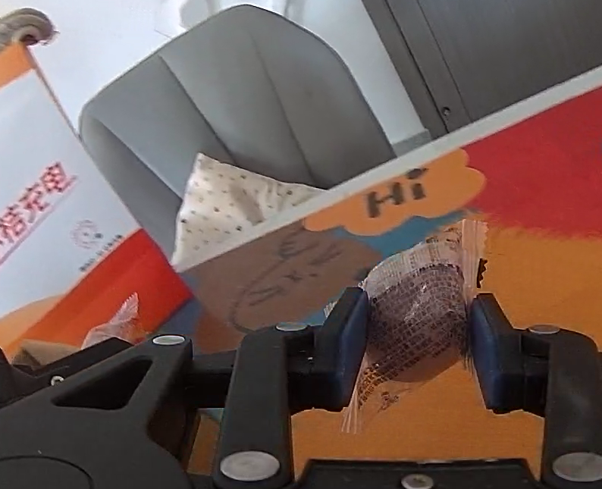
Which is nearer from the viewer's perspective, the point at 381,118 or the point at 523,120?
the point at 523,120

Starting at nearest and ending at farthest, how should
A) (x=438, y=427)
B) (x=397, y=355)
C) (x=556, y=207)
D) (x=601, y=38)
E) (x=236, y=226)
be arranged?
(x=397, y=355) → (x=438, y=427) → (x=556, y=207) → (x=236, y=226) → (x=601, y=38)

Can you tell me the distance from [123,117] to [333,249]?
1.931 ft

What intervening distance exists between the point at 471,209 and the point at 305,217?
0.167m

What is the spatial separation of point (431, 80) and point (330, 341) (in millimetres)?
1858

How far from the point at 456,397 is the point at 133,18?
1862mm

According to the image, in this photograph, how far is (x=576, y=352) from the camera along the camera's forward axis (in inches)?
3.37

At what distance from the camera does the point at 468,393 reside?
268 mm

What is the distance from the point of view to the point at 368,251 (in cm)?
41.1

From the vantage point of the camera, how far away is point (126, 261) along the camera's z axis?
46.8cm

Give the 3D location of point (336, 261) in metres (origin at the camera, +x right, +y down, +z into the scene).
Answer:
(0.026, 0.013, 0.425)

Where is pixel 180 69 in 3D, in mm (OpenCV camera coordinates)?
(-212, -288, 918)

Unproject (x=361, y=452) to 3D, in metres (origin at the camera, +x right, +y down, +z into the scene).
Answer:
(0.027, 0.107, 0.277)

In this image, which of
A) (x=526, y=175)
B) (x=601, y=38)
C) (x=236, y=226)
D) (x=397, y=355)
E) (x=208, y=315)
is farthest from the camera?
(x=601, y=38)

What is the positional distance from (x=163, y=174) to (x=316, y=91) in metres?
0.282

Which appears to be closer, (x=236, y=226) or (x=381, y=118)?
(x=236, y=226)

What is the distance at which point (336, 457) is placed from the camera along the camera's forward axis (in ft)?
0.924

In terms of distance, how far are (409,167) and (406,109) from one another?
1501 mm

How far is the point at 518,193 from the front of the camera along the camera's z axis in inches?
14.30

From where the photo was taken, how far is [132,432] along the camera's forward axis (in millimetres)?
69

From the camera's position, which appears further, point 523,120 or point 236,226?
point 236,226

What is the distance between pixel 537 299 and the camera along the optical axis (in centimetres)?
28.7

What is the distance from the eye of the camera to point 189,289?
0.502 meters
